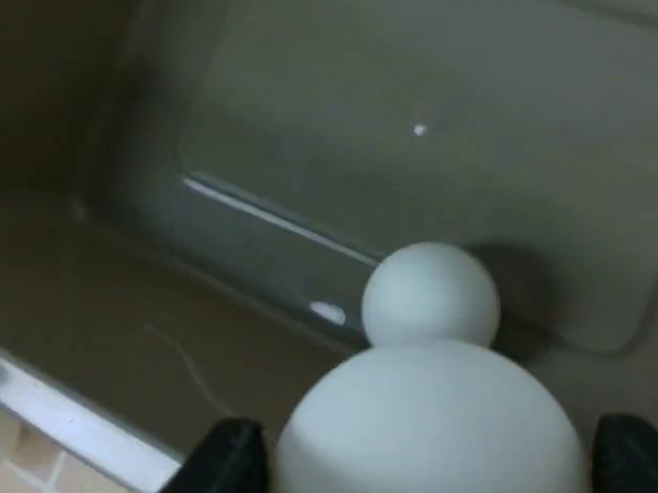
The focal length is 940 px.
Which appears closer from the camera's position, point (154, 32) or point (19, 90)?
point (19, 90)

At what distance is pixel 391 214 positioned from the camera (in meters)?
0.303

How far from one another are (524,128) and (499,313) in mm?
58

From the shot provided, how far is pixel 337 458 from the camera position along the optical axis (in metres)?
0.101

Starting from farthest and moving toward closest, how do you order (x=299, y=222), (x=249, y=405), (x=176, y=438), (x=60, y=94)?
(x=60, y=94)
(x=299, y=222)
(x=249, y=405)
(x=176, y=438)

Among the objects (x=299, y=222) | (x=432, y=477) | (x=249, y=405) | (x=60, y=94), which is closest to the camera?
(x=432, y=477)

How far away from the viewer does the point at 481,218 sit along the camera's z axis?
0.290m

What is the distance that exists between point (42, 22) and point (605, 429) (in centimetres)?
27.1

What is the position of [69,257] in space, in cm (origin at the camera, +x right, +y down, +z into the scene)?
(-8.7, 0.4, 32.3)

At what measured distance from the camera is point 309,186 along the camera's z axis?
31.6cm

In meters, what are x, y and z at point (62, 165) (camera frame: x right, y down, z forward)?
(-0.096, -0.029, 0.349)

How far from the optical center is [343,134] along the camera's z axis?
31.3 cm

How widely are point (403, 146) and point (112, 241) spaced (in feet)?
0.376

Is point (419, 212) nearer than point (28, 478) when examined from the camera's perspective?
Yes

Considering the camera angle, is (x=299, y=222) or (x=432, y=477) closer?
(x=432, y=477)

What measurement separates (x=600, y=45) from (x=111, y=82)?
0.177 meters

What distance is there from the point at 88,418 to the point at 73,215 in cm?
13.7

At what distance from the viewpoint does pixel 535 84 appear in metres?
0.286

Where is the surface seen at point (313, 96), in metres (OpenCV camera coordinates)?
(-0.005, -0.051, 0.319)

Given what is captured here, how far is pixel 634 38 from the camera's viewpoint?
0.274m

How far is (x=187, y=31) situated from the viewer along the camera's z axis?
343mm

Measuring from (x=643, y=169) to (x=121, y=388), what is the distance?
158 mm

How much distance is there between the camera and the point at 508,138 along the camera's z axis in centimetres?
28.9
